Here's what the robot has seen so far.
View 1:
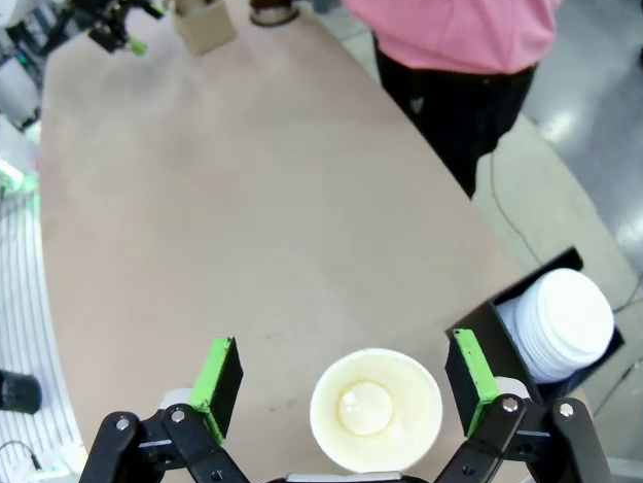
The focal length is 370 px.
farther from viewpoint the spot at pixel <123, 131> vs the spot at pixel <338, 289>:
spot at pixel <123, 131>
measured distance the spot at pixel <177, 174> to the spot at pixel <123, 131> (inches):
6
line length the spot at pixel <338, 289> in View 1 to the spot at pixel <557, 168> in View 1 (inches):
64
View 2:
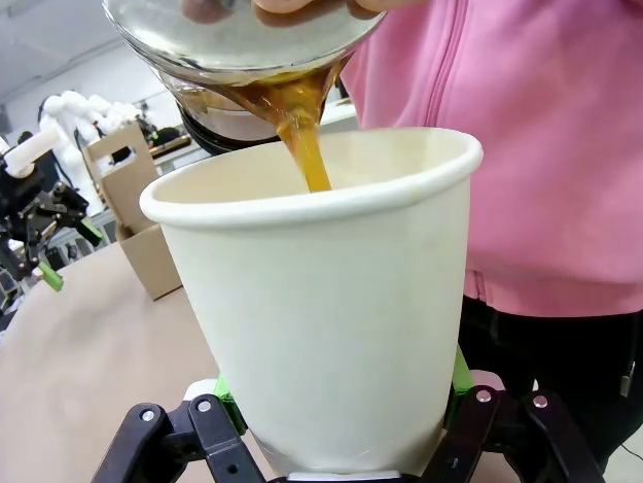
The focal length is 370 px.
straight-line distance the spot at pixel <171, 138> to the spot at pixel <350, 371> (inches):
92
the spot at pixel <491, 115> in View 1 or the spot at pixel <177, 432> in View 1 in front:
spot at pixel <177, 432> in View 1
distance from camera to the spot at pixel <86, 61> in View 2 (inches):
178
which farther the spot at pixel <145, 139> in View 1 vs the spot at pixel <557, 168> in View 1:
spot at pixel <557, 168> in View 1
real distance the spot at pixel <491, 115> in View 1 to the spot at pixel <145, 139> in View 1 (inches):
23
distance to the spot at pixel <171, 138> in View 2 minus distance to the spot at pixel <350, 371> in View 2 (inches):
80
